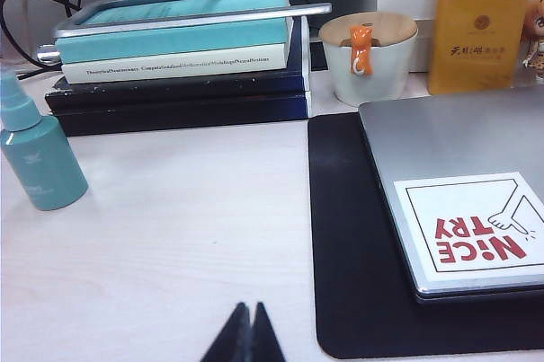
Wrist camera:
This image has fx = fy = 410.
Distance of the bottle at pixel (39, 154) from the gripper fingertips (cm)? Answer in JSON.
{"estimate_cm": 30.8}
